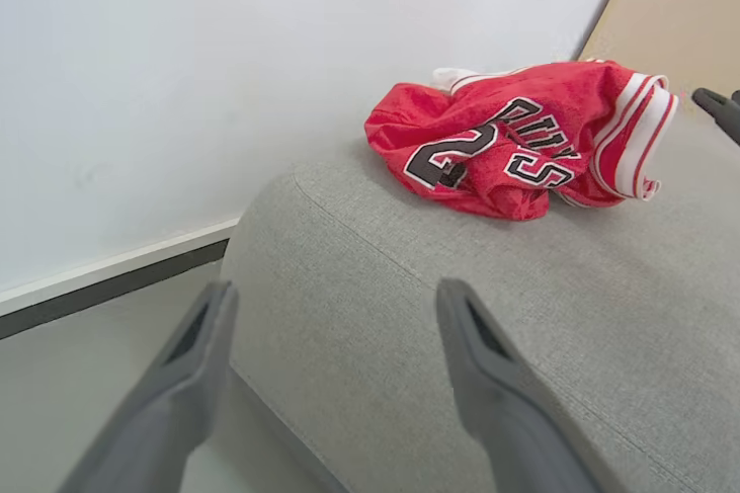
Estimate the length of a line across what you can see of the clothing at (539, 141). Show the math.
Actual size ≈ 21.7 cm
Edge pixels: (374, 151), (661, 135)
Size in pixels = sqrt((661 - 374)^2 + (151 - 135)^2) = 287 px
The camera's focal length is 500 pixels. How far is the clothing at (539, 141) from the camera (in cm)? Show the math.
Distance = focal length * actual size / size in pixels = 500 * 21.7 / 287 = 37.8 cm
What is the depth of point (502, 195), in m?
0.390
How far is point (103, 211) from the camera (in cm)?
60.0
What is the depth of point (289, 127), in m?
0.758
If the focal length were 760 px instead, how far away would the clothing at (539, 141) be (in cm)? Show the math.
Distance = focal length * actual size / size in pixels = 760 * 21.7 / 287 = 57.5 cm
